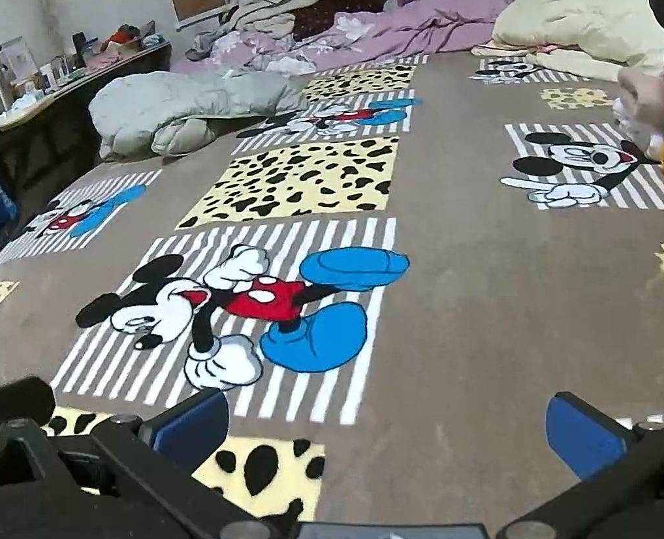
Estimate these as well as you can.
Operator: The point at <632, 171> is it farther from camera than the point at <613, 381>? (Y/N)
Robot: Y.
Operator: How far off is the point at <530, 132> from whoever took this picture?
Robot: 69.2 cm.
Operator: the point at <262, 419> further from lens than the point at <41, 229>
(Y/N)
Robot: N.
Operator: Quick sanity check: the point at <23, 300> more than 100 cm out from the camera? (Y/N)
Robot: N.
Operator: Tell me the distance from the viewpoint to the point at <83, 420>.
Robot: 39.5 cm.
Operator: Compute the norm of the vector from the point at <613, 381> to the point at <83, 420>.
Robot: 44.8 cm.
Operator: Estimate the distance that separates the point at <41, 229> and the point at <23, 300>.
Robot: 31.2 cm.
